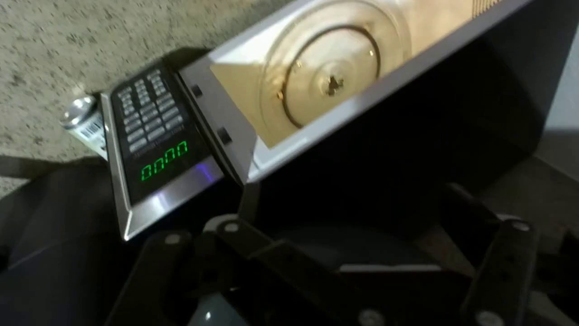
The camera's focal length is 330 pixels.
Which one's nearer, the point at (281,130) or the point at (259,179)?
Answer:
the point at (259,179)
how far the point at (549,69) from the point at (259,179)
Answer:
0.362m
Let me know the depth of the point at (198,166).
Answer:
0.253m
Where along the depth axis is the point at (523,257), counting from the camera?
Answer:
0.093m
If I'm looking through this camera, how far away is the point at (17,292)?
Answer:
0.328m
